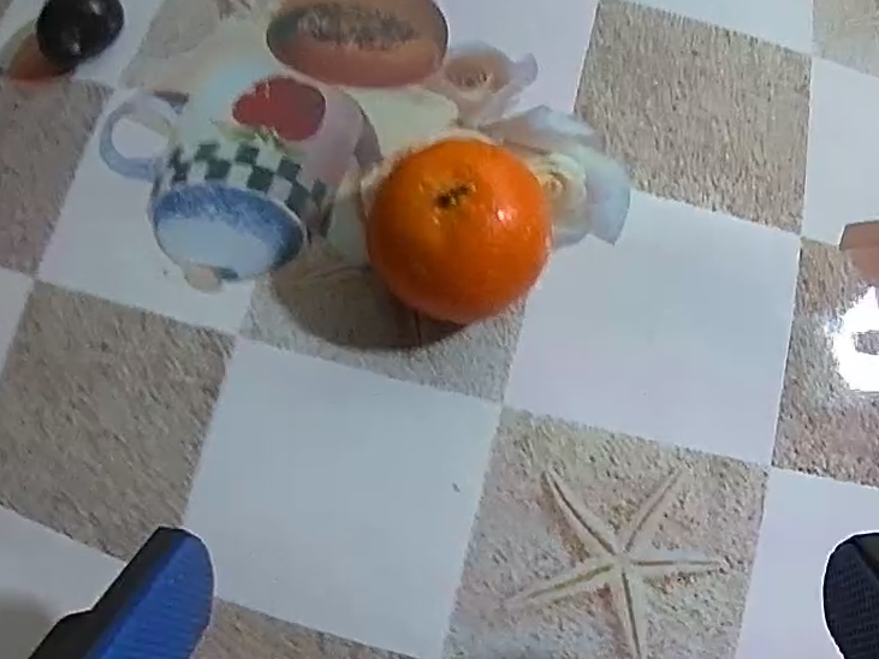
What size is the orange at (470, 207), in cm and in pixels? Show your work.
Physical size ≈ 3.9 cm
Edge pixels: (418, 311), (501, 147)
Size in pixels = √((501 − 418)² + (311 − 147)²) = 184 px
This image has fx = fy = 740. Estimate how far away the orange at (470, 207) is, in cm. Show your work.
Depth = focal length × physical size / size in pixels = 740 × 3.9 / 184 = 15.7 cm
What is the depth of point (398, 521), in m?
0.162
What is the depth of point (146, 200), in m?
0.181
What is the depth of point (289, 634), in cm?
15.3
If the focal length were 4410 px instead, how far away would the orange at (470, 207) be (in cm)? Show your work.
Depth = focal length × physical size / size in pixels = 4410 × 3.9 / 184 = 93.5 cm
